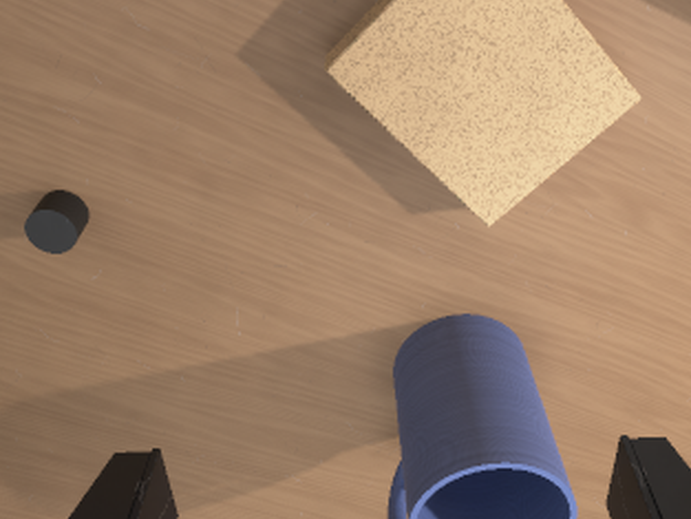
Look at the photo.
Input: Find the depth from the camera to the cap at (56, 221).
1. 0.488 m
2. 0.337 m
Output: 2
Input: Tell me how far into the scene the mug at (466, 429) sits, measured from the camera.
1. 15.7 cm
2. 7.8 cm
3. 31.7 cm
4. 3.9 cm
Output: 3
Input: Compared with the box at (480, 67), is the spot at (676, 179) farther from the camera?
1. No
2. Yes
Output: 2
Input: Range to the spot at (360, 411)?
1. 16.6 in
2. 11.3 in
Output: 1
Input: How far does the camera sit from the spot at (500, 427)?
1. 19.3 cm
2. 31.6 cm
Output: 2
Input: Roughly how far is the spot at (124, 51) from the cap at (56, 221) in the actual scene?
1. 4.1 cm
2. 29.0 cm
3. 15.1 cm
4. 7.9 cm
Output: 4
